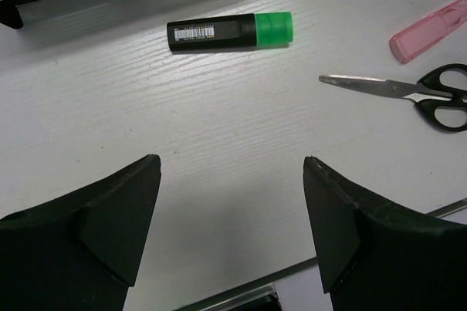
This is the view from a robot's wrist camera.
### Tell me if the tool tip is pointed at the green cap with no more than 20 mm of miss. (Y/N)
N

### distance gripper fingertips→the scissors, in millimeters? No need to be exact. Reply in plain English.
From the fingertips, the distance to the scissors comes to 231 mm.

